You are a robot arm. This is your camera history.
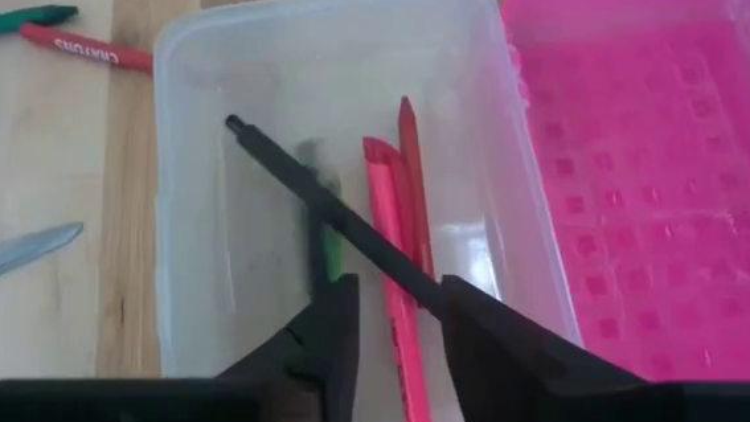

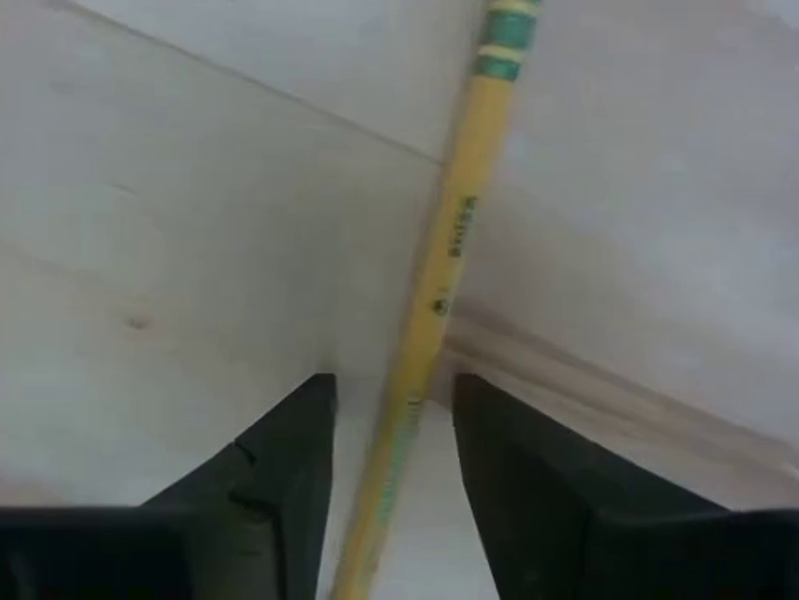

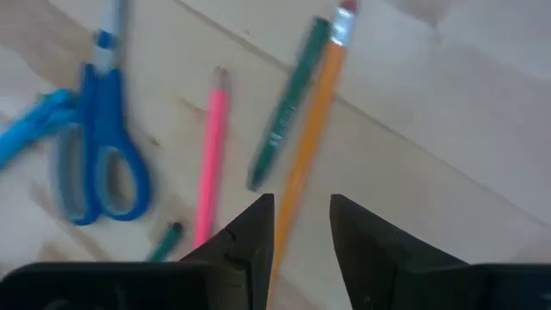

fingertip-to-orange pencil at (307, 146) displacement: 0.4 cm to the right, 1.3 cm up, 3.2 cm forward
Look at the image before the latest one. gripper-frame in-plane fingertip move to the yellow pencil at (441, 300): 0.9 cm to the right, 2.0 cm up
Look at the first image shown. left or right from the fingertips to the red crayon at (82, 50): left
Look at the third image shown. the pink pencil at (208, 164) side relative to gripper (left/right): left
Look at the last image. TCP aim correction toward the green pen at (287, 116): 0.6 cm to the left, 2.6 cm up
